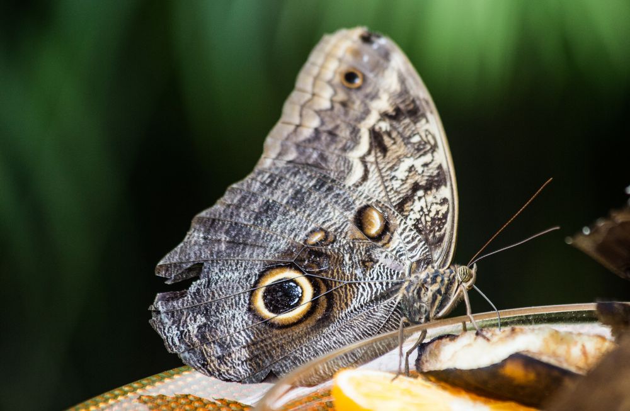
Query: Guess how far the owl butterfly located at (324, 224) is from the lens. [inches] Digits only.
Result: 10.2
